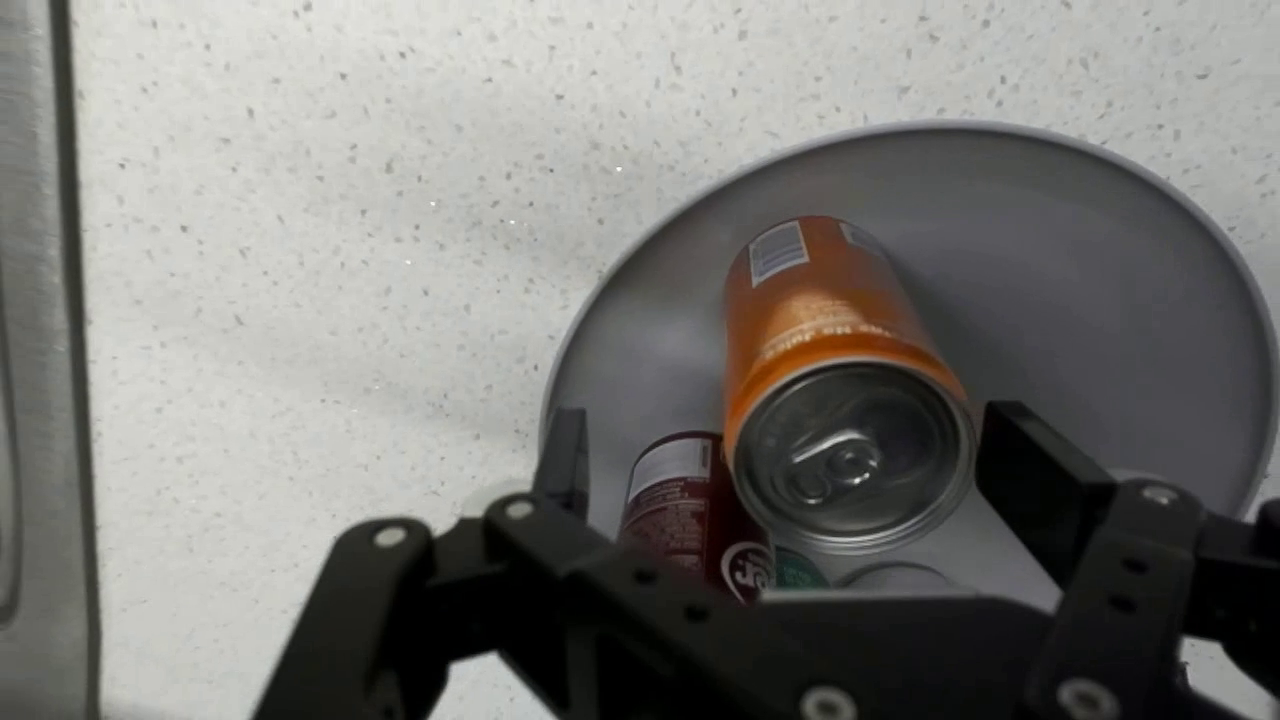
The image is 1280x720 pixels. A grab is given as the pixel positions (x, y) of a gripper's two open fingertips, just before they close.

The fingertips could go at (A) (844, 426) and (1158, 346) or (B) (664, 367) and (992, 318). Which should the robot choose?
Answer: B

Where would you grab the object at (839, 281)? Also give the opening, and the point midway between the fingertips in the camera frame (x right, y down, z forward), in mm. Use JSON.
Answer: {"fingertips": [[693, 431], [983, 354]], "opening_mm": 78, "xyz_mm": [49, 12, 195]}

